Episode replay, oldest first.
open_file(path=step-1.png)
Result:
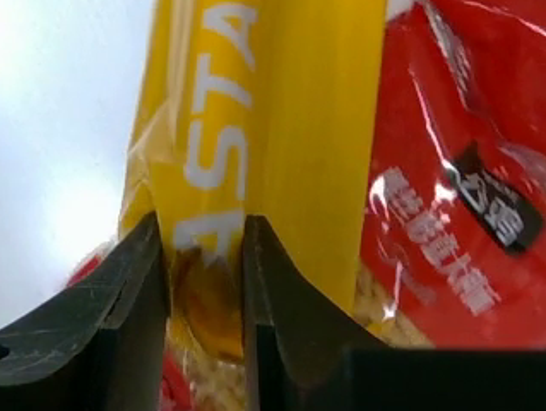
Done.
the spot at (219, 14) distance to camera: 142 mm
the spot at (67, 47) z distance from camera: 292 mm
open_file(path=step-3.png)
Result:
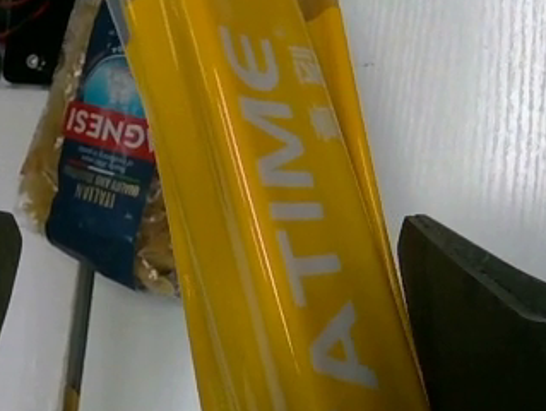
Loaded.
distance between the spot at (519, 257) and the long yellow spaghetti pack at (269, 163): 286 mm
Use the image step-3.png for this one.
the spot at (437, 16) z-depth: 388 mm
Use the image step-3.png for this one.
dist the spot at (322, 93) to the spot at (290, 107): 13 mm
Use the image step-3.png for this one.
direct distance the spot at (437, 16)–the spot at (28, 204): 269 mm
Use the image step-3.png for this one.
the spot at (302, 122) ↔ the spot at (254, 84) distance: 13 mm
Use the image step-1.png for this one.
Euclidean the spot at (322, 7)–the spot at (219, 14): 52 mm
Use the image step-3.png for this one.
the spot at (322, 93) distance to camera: 143 mm
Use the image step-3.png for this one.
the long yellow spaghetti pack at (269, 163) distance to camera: 122 mm
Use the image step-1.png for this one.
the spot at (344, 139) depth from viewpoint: 187 mm
